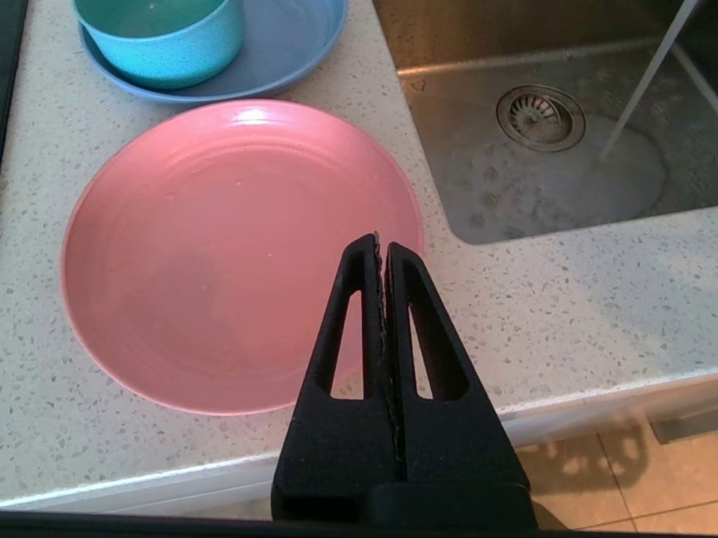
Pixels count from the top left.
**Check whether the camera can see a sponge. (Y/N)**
N

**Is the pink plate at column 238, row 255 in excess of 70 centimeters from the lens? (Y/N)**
N

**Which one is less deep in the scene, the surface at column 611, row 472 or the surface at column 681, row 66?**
surface at column 681, row 66

